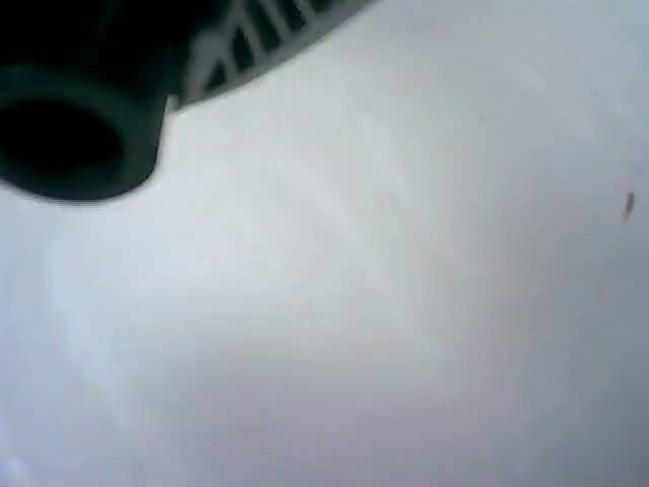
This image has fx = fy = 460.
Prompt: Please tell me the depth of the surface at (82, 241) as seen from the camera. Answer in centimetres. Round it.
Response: 21

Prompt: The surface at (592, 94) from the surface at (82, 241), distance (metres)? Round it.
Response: 0.22

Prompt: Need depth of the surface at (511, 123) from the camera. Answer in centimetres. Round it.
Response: 17

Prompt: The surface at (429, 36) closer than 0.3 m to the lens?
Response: Yes.

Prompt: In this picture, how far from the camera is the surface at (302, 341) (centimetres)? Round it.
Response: 23

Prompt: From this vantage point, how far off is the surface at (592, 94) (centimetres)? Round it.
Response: 17

